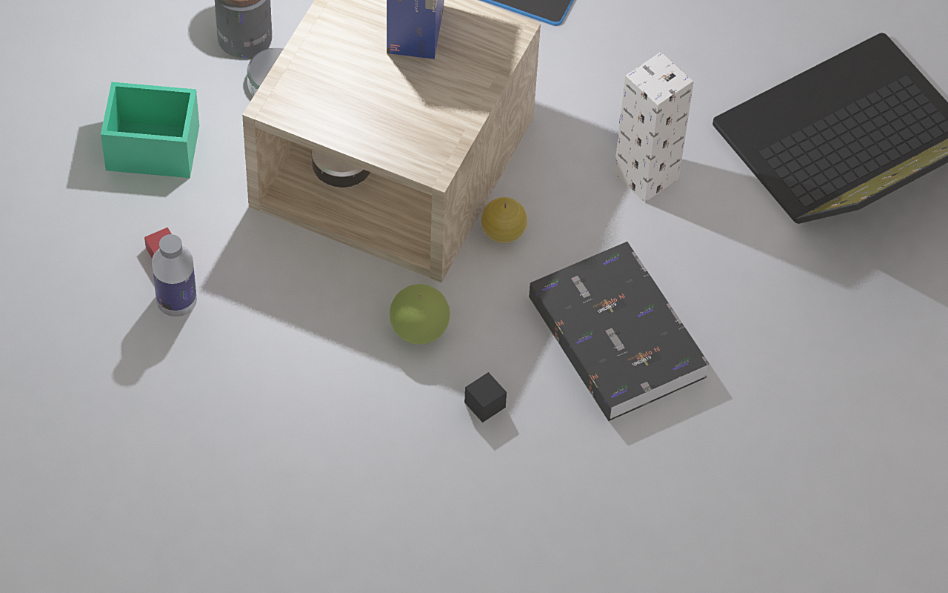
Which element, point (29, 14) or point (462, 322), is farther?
point (29, 14)

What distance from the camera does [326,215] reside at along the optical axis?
12.554ft

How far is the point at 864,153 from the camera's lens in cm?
391.8

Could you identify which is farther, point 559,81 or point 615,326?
point 559,81

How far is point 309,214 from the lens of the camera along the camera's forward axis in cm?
382.6

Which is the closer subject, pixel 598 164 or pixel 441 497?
pixel 441 497

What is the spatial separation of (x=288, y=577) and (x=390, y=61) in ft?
2.341

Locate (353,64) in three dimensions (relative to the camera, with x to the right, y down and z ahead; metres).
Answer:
(-0.162, -0.312, 3.730)

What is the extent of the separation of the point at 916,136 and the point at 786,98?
191 mm

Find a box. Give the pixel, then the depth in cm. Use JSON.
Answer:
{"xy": [652, 126], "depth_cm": 373.4}

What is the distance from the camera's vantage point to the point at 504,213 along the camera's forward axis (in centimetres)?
378.8

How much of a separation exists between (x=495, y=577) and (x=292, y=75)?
0.728 meters

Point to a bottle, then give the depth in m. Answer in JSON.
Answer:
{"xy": [174, 277], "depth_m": 3.672}

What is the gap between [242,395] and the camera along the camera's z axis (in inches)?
145.01

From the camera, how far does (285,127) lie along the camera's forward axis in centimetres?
366.8

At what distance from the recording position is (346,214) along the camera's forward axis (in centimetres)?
382.8

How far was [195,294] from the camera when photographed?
374.7cm

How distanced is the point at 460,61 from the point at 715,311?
1.591ft

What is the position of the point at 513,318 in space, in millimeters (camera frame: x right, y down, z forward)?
(54, 30, 3763)
